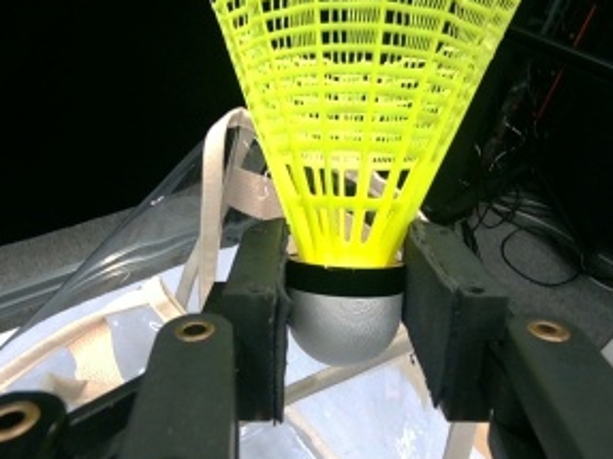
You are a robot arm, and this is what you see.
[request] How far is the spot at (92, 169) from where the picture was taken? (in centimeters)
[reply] 119.6 cm
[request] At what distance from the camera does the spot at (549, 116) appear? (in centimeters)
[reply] 172.0 cm
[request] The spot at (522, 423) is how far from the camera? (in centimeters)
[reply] 6.6 cm
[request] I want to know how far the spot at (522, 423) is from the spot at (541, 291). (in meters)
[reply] 1.588 m
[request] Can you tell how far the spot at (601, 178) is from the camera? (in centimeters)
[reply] 150.7 cm
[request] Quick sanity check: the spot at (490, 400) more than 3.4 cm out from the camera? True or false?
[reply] True
